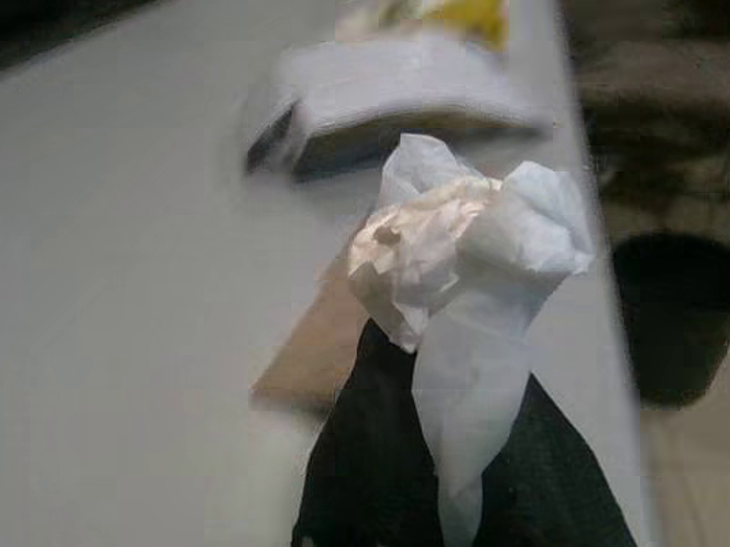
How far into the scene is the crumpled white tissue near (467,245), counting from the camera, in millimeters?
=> 67 millimeters
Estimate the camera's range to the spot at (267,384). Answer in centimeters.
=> 24.0 centimeters
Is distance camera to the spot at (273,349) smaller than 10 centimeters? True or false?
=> False
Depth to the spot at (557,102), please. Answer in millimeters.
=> 453 millimeters
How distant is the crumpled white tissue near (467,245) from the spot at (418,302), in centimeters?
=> 0.9 centimeters
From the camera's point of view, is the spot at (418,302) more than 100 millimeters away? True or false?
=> False
